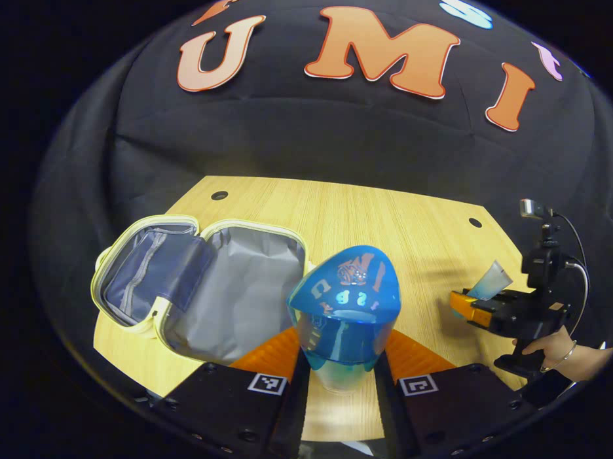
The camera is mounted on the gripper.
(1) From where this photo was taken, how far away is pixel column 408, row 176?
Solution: Pixel column 408, row 176 lies at roughly 592 mm from the camera.
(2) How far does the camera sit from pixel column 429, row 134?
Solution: In camera coordinates, pixel column 429, row 134 has a depth of 478 mm.
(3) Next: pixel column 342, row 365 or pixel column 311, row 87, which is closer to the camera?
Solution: Of pixel column 311, row 87 and pixel column 342, row 365, the one nearer the lens is pixel column 342, row 365.
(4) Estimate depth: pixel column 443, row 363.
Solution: Pixel column 443, row 363 is at a depth of 68 mm.
